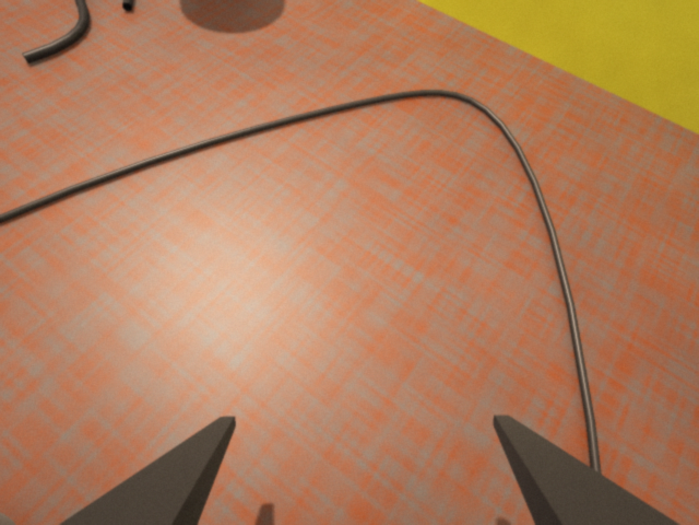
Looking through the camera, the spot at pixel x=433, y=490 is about 18 cm away.
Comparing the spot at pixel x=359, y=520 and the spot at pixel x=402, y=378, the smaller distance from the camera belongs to the spot at pixel x=359, y=520.
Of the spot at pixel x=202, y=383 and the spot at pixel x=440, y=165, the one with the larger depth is the spot at pixel x=440, y=165.
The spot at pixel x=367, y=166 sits 26 cm from the camera.
